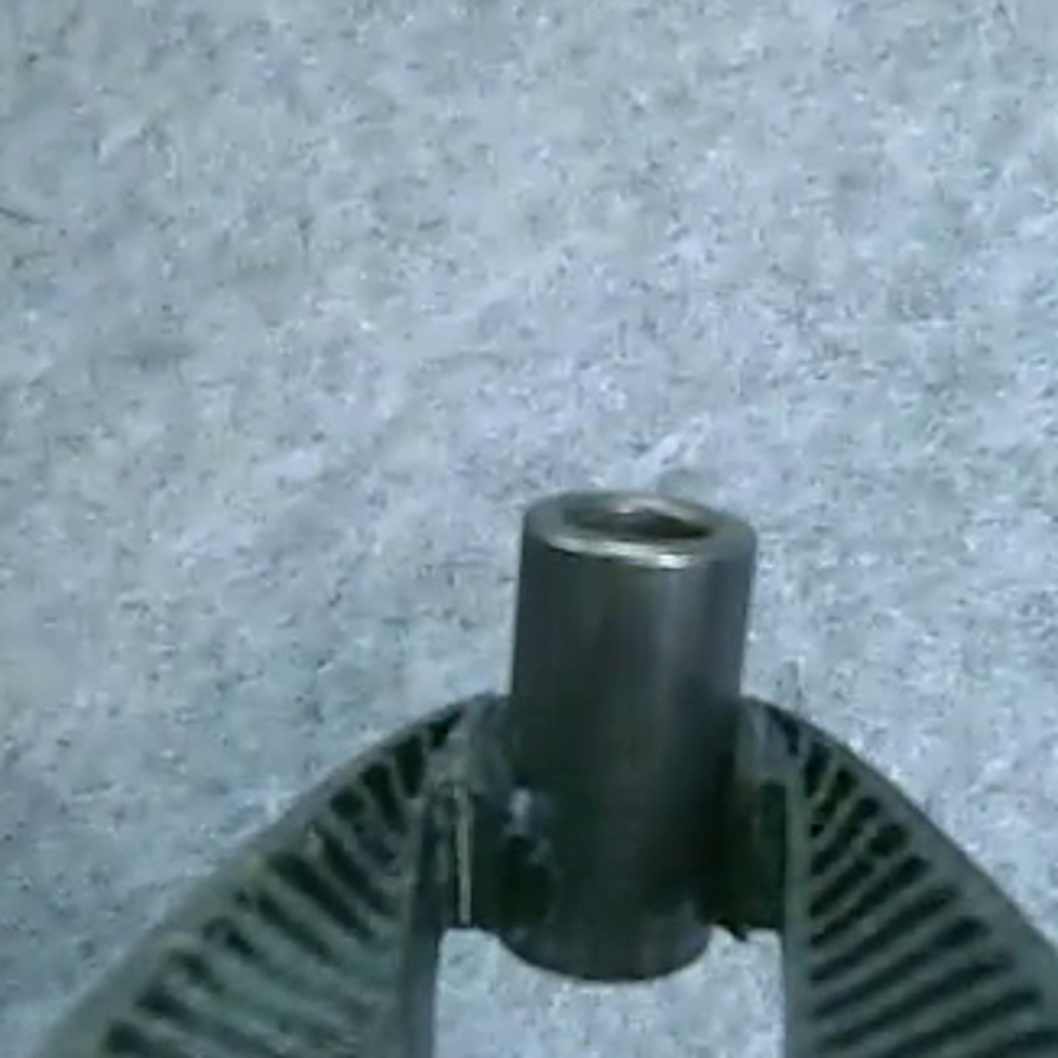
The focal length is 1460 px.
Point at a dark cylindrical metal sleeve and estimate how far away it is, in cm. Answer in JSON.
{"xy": [624, 718], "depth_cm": 11.5}
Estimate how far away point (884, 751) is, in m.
0.193
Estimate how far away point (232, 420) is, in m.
0.220
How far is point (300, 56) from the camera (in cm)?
23.8
